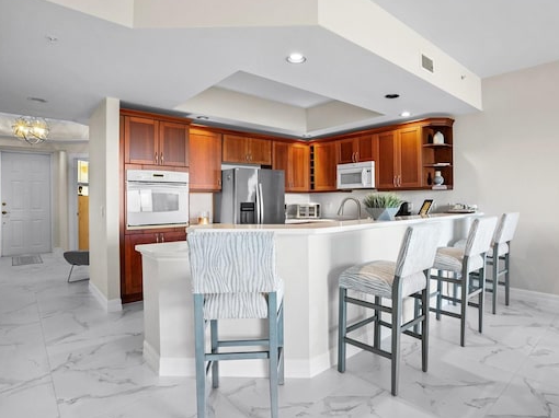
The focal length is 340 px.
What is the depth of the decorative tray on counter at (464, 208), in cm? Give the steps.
Edges: (448, 207), (477, 208)
Real size: about 37.0 cm
Apparent size = sqrt((477 - 448)^2 + (208 - 207)^2) = 29 px
Depth = focal length * real size / apparent size = 340 * 37.0 / 29 = 433.8 cm
